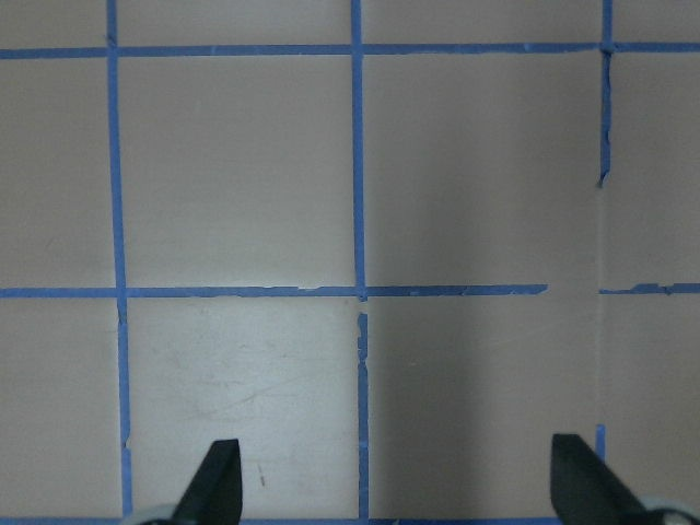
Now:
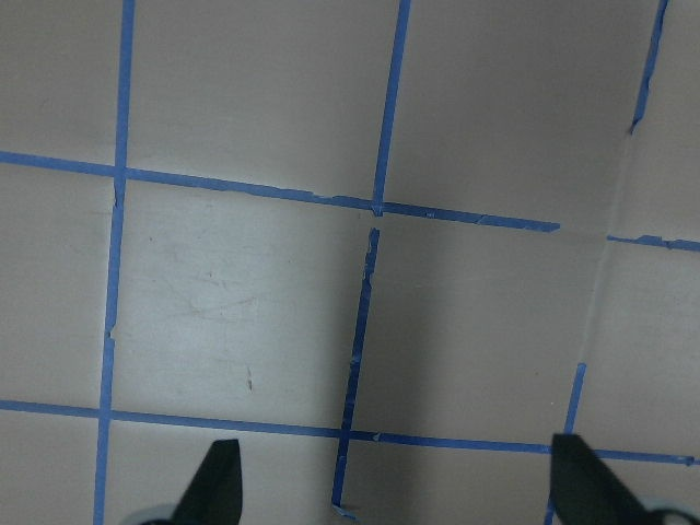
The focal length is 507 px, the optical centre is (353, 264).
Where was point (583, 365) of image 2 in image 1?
[602, 427]
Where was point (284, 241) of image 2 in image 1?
[277, 336]
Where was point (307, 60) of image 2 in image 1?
[277, 168]
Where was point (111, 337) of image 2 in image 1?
[126, 447]
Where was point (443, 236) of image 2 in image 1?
[430, 312]
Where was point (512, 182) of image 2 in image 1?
[490, 250]
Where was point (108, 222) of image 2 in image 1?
[115, 339]
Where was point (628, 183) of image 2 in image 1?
[609, 235]
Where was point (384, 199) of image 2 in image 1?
[366, 284]
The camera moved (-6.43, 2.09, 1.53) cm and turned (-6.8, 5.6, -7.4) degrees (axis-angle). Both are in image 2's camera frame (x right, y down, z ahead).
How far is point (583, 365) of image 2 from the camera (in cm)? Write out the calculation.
Same point in image 1: (602, 427)
Lens distortion: small
Corrected for the turn = (602, 427) rotated by (6.8, -5.6, 7.4) degrees = (519, 383)
Parallax in x = 519 - 583 = -64 px
Pixels from centre = 519 - 353 = 166 px
Depth = (focal length * move right - pixels from centre * move ahead) / parallax = (507 * (-6.43) - 166 * 1.53) / (-64) = (-3260.01 - 253.98) / (-64) = -3513.99 / (-64) = 54.9 cm
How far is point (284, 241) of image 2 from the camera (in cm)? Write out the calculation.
Same point in image 1: (277, 336)
Lens distortion: small
Corrected for the turn = (277, 336) rotated by (6.8, -5.6, 7.4) degrees = (221, 263)
Parallax in x = 221 - 284 = -63 px
Pixels from centre = 221 - 353 = -132 px
Depth = (focal length * move right - pixels from centre * move ahead) / parallax = (507 * (-6.43) - (-132) * 1.53) / (-63) = (-3260.01 - (-201.96)) / (-63) = -3058.05 / (-63) = 48.5 cm
